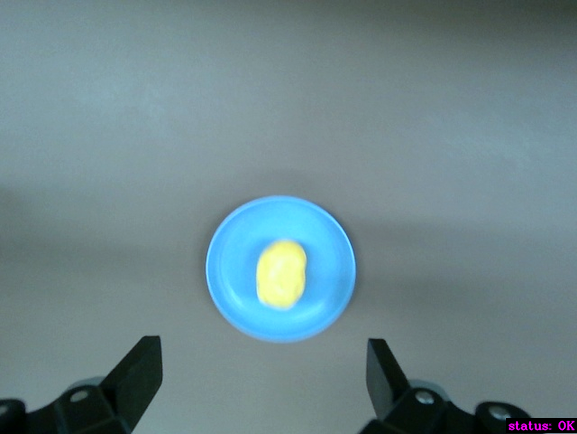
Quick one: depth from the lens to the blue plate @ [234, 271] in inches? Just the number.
18.8
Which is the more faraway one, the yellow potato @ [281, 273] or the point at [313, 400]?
point at [313, 400]
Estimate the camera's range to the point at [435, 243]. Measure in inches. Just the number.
19.0
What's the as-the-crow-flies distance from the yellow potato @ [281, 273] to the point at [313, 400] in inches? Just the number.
8.9
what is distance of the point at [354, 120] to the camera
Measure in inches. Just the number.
18.0
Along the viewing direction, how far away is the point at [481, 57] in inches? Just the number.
17.4
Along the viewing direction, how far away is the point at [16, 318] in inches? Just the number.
20.0
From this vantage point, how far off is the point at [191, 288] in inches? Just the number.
19.5
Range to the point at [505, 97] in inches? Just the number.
17.7
